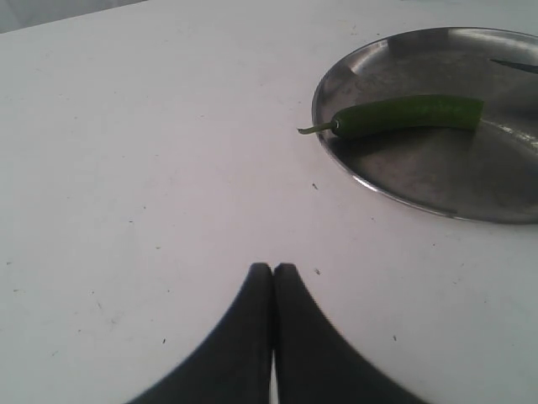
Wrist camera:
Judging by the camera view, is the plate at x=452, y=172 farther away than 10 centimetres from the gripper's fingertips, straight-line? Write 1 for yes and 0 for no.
1
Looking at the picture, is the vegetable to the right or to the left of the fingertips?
Right
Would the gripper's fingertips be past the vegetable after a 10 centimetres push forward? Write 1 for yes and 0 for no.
0
